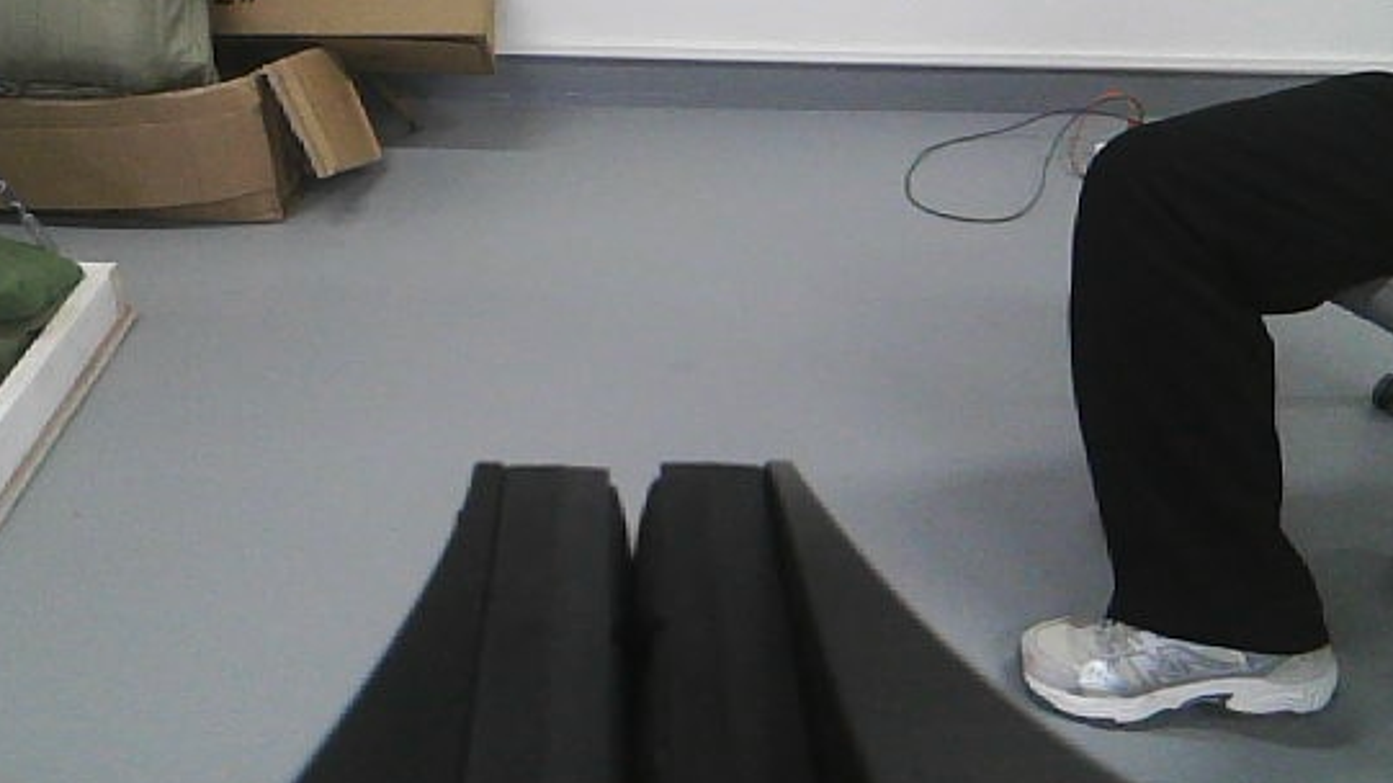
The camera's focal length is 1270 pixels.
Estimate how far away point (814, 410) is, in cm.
168.4
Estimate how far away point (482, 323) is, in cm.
185.9
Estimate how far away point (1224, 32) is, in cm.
251.0
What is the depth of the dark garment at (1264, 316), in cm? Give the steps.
Actual size ≈ 51.2 cm
Edges: (1264, 99), (1264, 650)
Size in the image = 650 - 99 = 551 px
Distance from the camera = focal length · actual size / size in the image = 1270 · 51.2 / 551 = 118.0 cm
